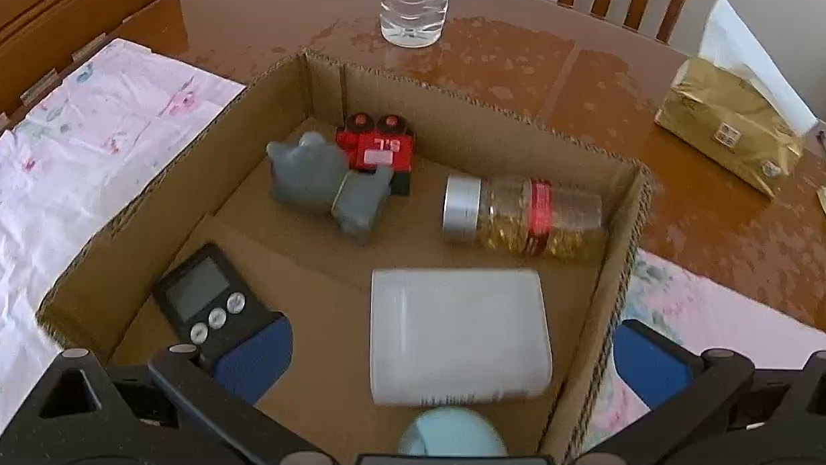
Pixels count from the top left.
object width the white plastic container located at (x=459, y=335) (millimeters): 82
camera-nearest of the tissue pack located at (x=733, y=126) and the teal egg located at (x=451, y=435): teal egg
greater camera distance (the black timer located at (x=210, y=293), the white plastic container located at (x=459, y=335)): black timer
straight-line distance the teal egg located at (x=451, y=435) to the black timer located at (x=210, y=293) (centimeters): 15
